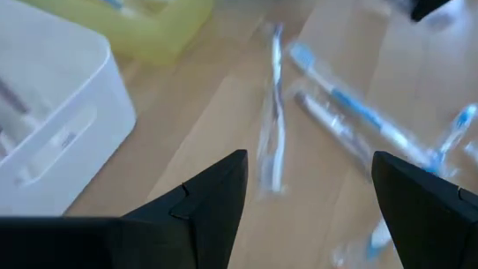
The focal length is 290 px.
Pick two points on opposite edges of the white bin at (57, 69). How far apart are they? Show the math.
Physical span ≈ 13.4 cm
Edge pixels: (67, 21), (67, 208)
Apparent span = 208 − 21 = 187 px
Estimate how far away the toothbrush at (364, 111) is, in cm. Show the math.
Physical span ≈ 18.3 cm
Edge pixels: (290, 46), (428, 167)
Apparent span = √((428 − 290)² + (167 − 46)²) = 184 px
Distance = focal length × physical span ÷ apparent span = 290 × 18.3 ÷ 184 = 28.8 cm
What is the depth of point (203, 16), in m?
0.32
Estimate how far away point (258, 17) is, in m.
0.34
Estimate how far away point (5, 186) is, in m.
0.15
